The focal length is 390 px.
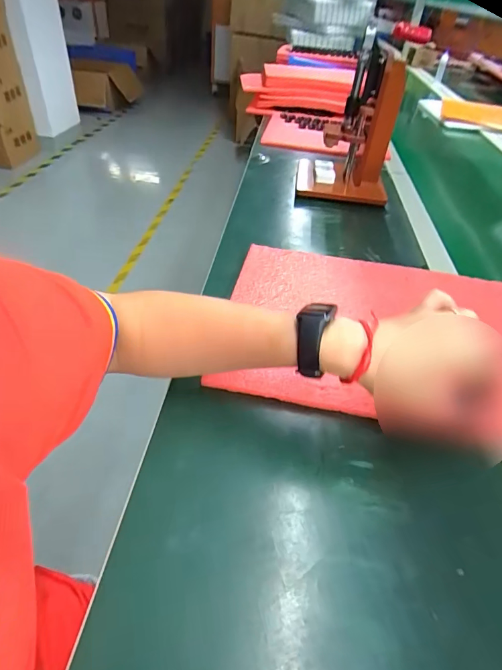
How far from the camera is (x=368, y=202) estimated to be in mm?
706

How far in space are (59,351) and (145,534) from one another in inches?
5.47

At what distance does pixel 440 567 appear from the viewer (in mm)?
273

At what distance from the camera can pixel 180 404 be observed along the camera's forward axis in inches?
13.85

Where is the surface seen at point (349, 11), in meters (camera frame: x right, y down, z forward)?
(0.524, -1.718, 2.095)

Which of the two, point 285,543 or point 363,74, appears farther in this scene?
point 363,74

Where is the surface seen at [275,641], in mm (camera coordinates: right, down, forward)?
(15, 181, 234)

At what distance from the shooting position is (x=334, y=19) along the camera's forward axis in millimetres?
2109

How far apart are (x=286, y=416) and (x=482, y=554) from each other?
6.72 inches

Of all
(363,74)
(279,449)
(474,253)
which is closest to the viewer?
(279,449)

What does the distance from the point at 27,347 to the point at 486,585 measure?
32.5 centimetres

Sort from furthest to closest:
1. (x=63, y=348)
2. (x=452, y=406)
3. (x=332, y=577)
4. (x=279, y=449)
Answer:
(x=279, y=449) > (x=452, y=406) > (x=332, y=577) > (x=63, y=348)

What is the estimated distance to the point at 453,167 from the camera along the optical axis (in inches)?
43.62

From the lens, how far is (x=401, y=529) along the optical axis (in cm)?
29.0

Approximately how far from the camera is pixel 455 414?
29.5 centimetres

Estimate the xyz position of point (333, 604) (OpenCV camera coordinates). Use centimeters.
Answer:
(5.3, 17.2, 25.2)

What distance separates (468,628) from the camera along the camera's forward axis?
0.25 meters

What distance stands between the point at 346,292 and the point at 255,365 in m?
0.22

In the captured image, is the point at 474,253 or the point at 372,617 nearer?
the point at 372,617

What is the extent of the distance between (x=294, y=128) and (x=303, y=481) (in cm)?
99.4

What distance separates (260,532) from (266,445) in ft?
0.23

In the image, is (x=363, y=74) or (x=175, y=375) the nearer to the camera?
(x=175, y=375)

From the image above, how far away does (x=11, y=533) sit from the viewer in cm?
20.7
